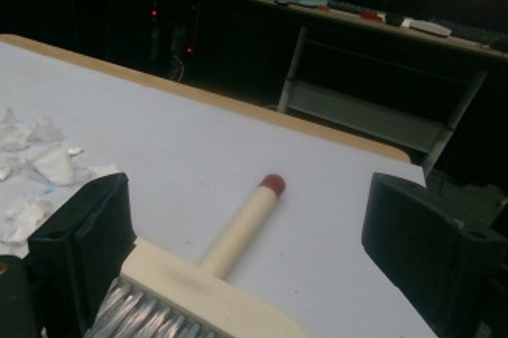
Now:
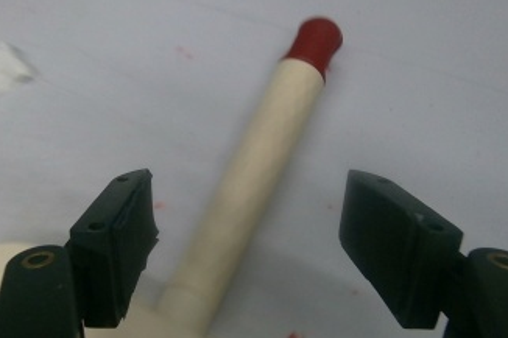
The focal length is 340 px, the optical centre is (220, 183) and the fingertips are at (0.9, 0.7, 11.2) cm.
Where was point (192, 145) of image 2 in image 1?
[207, 219]
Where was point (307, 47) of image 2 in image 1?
[269, 183]
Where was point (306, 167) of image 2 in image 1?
[268, 235]
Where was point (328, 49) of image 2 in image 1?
[279, 185]
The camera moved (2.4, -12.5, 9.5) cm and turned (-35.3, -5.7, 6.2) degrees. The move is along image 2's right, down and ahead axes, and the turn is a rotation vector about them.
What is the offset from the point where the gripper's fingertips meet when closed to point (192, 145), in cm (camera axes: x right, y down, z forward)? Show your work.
Match in image 1: (207, 219)
Lens distortion: small
Corrected for the turn = (207, 219) rotated by (35.3, 5.7, -6.2) degrees = (234, -8)
Parallax in y = -8 - 145 = -153 px
Pixels from centre = -8 - 183 = -191 px
Depth = (focal length × move down - pixels from centre × move ahead) / parallax = (340 × (-12.5) - (-191) × 9.5) / (-153) = (-4250 - (-1814.5)) / (-153) = -2435.5 / (-153) = 15.9 cm
Right of the camera = (x - centre x) × depth / focal length = (192 - 220) × 15.9 / 340 = -1.3 cm
Down from the camera = (y - centre y) × depth / focal length = (145 - 183) × 15.9 / 340 = -1.8 cm
From the fingertips = (right, down, depth) - fingertips = (-1.3, -1.8, 15.9) - (0.9, 0.7, 11.2) = (-2.2, -2.5, 4.7) cm
Would the fingertips close on that exact spot? no
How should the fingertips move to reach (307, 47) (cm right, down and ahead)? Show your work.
Match in image 1: (269, 183)
Lens distortion: small
Corrected for the turn = (269, 183) rotated by (35.3, 5.7, -6.2) degrees = (307, -70)
Parallax in y = -70 - 47 = -117 px
Pixels from centre = -70 - 183 = -253 px
Depth = (focal length × move down - pixels from centre × move ahead) / parallax = (340 × (-12.5) - (-253) × 9.5) / (-117) = (-4250 - (-2403.5)) / (-117) = -1846.5 / (-117) = 15.8 cm
Right of the camera = (x - centre x) × depth / focal length = (307 - 220) × 15.8 / 340 = 4.0 cm
Down from the camera = (y - centre y) × depth / focal length = (47 - 183) × 15.8 / 340 = -6.3 cm
From the fingertips = (right, down, depth) - fingertips = (4.0, -6.3, 15.8) - (0.9, 0.7, 11.2) = (3.1, -7.0, 4.6) cm
Would the fingertips close on that exact spot? no
